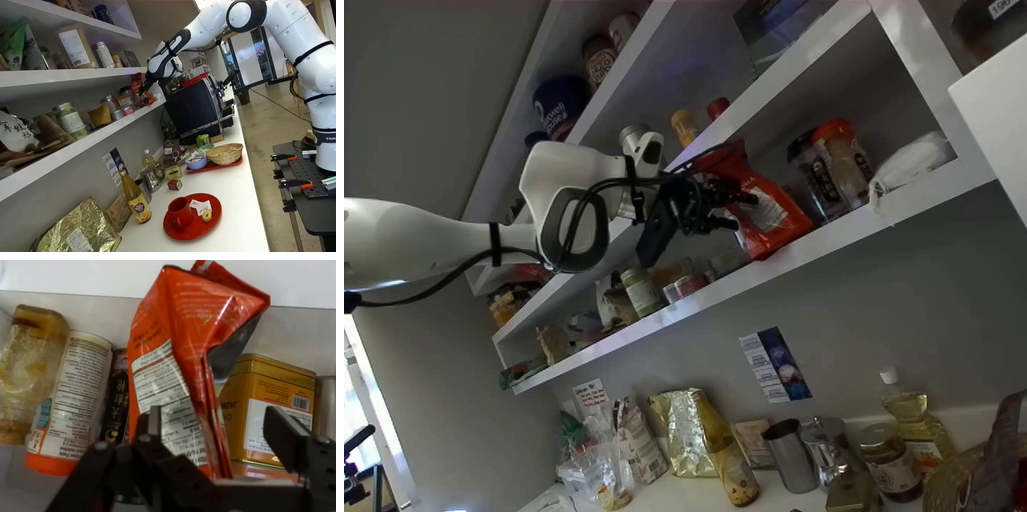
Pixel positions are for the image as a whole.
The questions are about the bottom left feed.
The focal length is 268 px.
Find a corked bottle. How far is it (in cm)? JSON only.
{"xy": [28, 370], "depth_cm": 23.4}
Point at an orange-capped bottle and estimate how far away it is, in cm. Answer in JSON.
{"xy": [75, 395], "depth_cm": 27.0}
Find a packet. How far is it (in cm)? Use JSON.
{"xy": [163, 366], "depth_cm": 16.3}
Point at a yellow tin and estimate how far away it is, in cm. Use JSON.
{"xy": [234, 420], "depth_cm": 23.4}
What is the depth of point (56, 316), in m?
0.245
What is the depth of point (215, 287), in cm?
14.4
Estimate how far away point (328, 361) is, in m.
0.238
